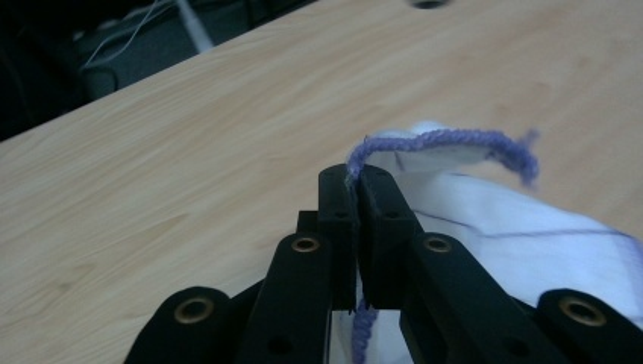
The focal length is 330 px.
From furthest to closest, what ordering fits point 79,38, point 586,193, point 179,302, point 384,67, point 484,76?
point 79,38 → point 384,67 → point 484,76 → point 586,193 → point 179,302

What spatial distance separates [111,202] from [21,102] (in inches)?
43.83

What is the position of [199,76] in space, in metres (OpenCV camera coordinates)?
(-0.128, -0.111, 0.344)

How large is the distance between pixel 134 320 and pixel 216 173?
4.55 inches

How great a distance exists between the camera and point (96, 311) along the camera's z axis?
0.699ft

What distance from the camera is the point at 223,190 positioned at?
0.253 meters

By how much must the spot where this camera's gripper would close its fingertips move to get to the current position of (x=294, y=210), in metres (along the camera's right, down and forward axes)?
(-0.028, 0.012, 0.120)

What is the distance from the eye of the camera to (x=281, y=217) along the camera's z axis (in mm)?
231

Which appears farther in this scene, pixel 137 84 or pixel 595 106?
pixel 137 84

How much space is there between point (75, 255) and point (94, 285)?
0.115 feet

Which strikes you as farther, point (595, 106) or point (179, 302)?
point (595, 106)

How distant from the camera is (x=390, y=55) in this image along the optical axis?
314 millimetres

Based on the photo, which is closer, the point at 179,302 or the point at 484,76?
the point at 179,302

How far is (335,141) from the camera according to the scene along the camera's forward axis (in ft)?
0.863

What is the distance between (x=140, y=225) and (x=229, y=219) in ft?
0.233

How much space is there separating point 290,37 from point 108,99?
20.4cm

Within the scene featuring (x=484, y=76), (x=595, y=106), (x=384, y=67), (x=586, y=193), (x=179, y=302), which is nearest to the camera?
(x=179, y=302)

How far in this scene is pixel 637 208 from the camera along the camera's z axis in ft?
0.643

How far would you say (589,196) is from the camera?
205 mm

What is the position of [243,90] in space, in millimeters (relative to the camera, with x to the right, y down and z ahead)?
(-76, -89, 318)

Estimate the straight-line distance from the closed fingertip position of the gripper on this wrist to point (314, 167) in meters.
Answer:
0.140

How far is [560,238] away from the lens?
0.188 metres

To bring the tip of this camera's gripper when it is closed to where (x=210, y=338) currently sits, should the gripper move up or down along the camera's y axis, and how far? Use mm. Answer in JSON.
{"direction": "down", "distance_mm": 18}

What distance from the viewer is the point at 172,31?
1.614 meters

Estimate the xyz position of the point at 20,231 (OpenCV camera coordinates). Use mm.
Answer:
(-242, 39, 262)

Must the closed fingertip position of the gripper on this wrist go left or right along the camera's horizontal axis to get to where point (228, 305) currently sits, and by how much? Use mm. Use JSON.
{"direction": "left", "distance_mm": 26}

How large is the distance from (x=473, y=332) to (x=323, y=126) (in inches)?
9.32
